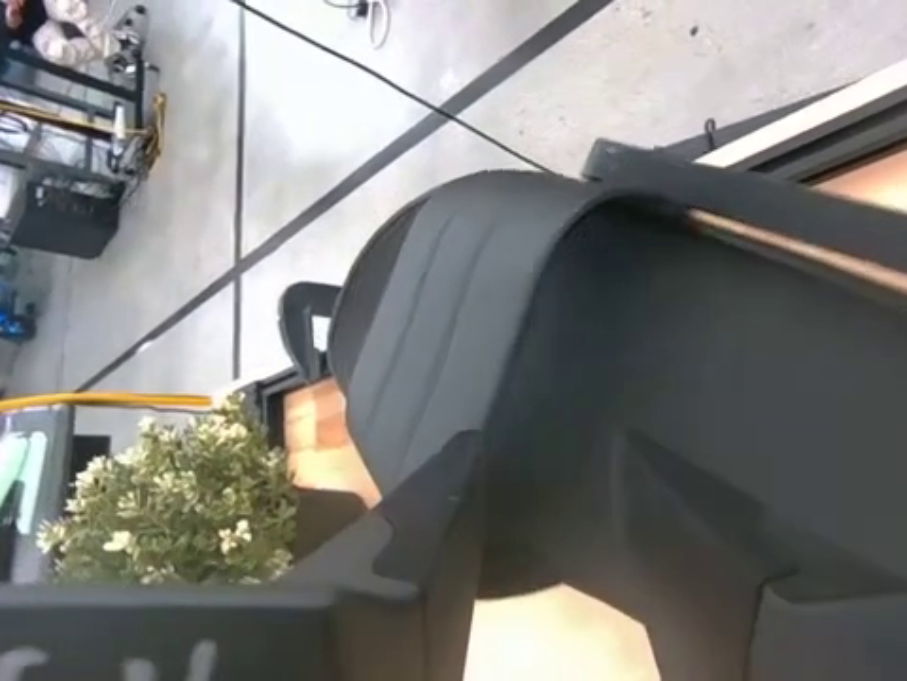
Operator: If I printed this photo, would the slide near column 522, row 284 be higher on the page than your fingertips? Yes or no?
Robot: Yes.
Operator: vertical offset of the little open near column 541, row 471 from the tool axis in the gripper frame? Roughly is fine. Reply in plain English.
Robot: The gripper's vertical error to the little open near column 541, row 471, expressed in its own frame, is 2 centimetres down.
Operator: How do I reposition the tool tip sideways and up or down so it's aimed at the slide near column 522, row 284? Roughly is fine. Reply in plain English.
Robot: Move the gripper 0 centimetres left and 2 centimetres up.
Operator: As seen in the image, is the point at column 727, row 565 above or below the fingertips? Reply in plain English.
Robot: In the image, the point at column 727, row 565 is below the fingertips.
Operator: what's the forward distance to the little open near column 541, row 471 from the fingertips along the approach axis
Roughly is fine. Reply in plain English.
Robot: Close to 3 centimetres.
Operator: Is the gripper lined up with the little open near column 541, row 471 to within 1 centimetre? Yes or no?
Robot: no
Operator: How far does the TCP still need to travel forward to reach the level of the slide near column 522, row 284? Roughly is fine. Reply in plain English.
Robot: 4 centimetres forward.
